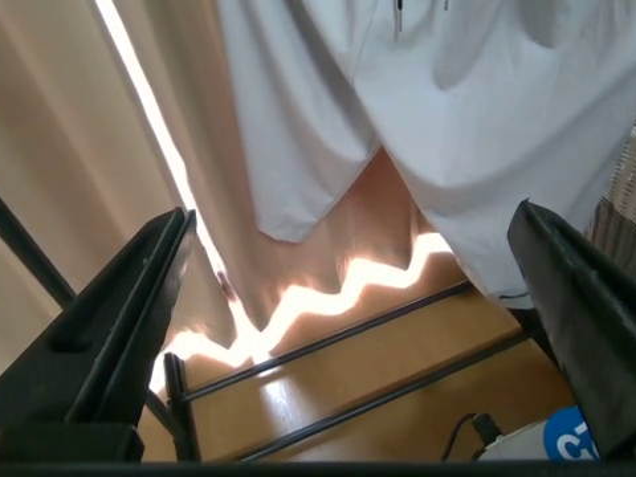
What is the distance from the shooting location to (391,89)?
492 millimetres

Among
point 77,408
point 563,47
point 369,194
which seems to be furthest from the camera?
point 369,194

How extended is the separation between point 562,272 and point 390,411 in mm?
807

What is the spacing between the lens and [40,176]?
602 mm

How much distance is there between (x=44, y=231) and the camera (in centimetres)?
63.5

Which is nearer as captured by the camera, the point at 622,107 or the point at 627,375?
the point at 627,375

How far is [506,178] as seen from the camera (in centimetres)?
49.7

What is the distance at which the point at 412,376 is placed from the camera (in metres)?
0.92

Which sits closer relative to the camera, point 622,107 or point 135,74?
point 622,107

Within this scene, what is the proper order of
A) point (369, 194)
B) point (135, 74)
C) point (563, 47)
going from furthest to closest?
point (369, 194), point (135, 74), point (563, 47)

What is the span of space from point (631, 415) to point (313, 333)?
92.3 centimetres

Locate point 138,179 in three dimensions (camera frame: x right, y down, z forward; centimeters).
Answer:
(-27.7, -9.2, 66.8)

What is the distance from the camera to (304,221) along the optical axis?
759 millimetres

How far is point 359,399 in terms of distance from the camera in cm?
90.6

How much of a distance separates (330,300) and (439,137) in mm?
605

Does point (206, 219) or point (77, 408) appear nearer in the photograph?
point (77, 408)

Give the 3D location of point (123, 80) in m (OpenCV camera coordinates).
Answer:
(-0.253, -0.207, 0.563)

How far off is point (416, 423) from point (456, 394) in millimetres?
104

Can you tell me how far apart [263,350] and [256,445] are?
205 mm

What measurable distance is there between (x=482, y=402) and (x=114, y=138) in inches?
32.19

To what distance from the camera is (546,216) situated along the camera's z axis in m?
0.17

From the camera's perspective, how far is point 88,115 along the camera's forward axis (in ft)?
1.92

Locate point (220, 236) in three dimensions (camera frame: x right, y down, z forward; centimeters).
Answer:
(-17.7, -0.5, 78.8)
